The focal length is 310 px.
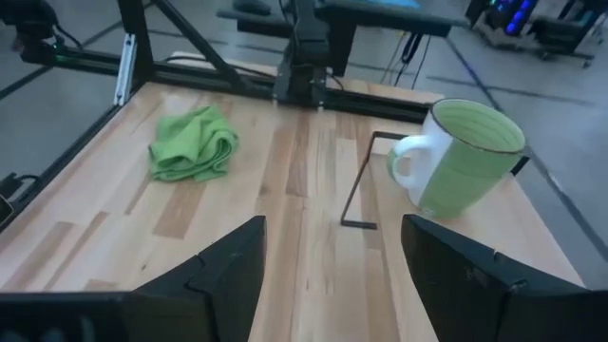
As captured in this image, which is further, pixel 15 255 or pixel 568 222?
pixel 568 222

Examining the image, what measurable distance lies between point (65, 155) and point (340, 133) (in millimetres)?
515

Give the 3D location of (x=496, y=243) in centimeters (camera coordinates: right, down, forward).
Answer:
(20.0, 7.3, 31.8)

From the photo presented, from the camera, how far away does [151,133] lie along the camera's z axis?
592 mm

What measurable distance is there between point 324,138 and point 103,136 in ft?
1.401

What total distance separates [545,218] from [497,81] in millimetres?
2088

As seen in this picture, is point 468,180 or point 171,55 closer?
point 468,180

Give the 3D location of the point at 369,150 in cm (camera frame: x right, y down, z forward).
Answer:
(13.3, -4.7, 63.5)

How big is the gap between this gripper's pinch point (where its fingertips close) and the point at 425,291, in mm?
35

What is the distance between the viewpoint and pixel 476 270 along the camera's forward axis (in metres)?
0.067

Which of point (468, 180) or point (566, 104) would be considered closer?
point (468, 180)

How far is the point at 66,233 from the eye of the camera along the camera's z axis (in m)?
0.419

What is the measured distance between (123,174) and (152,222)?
0.120m

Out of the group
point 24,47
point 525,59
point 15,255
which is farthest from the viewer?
point 525,59

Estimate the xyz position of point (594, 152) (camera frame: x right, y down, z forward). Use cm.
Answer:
(239.9, -17.5, 252.7)

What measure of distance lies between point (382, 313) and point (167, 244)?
30.7cm

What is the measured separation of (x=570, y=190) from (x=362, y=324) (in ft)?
8.108

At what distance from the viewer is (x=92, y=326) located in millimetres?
36

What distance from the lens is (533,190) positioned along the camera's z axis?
6.757 feet

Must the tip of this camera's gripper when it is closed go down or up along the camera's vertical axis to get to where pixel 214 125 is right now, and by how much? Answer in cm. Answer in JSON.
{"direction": "up", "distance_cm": 10.6}

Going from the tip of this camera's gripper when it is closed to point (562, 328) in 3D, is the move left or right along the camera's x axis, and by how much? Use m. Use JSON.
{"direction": "right", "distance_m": 0.030}

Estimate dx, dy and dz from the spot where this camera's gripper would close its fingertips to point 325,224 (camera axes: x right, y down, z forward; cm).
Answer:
(2.3, 6.4, 38.6)

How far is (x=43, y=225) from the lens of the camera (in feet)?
1.383

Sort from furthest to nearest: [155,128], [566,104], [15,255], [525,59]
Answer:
[525,59] > [566,104] > [155,128] > [15,255]

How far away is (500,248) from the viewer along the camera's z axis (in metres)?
0.314

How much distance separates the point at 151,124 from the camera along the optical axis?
2.002ft

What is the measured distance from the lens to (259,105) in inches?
28.06
